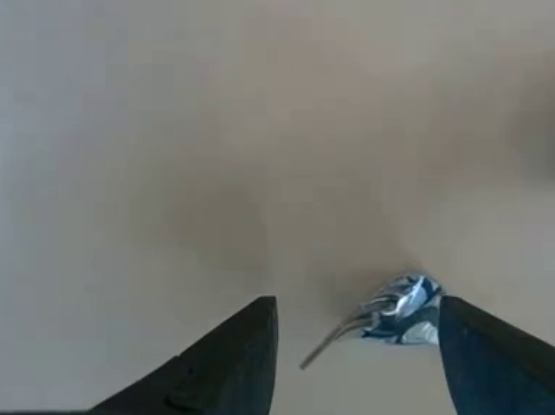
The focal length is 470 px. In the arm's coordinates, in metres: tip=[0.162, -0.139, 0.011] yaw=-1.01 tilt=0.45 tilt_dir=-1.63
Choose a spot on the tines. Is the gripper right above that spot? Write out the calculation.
Tines: pixel (388, 317)
Going straight down, the gripper lands at: (316, 251)
Gap right in the picture ≈ 0.022 m
Gap up in the picture ≈ -0.029 m
Picture right, in the arm's axes = (cos(yaw), sin(yaw)) = (cos(-1.01), sin(-1.01)) = (0.532, -0.847)
Picture up, in the arm's axes = (-sin(yaw), cos(yaw)) = (0.847, 0.532)
Move = gap right · picture right + gap up · picture up = 0.022 · (0.532, -0.847) + (-0.029) · (0.847, 0.532) = (-0.013, -0.034) m
Target = tip + move = (0.162, -0.139) + (-0.013, -0.034) = (0.149, -0.173) m
Distance to move = √((-0.013)² + (-0.034)²) = 0.036 m
Lined up (within 0.02 m)? 0.036 ≥ 0.02, so no
